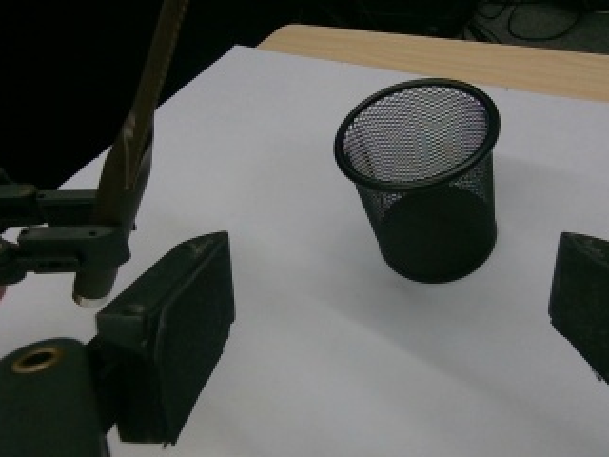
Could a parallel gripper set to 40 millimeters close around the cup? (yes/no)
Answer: No
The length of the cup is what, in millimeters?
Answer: The estimate for the length of the cup is 124 millimeters.
